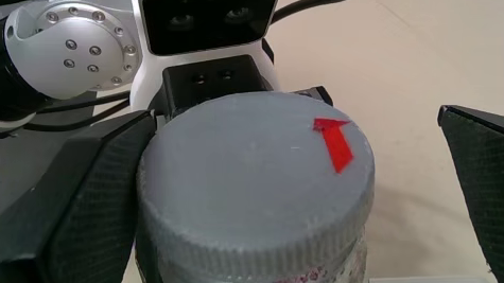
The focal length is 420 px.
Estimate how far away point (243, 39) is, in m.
0.156
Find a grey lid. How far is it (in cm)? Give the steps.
Position in the image: (246, 201)
Opposite edges: (139, 186), (372, 186)
Apparent size = 372 - 139 = 233 px
Real size ≈ 4.4 cm
Distance = focal length × real size / apparent size = 420 × 4.4 / 233 = 7.9 cm
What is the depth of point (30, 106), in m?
0.241
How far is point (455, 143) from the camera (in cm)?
9.6
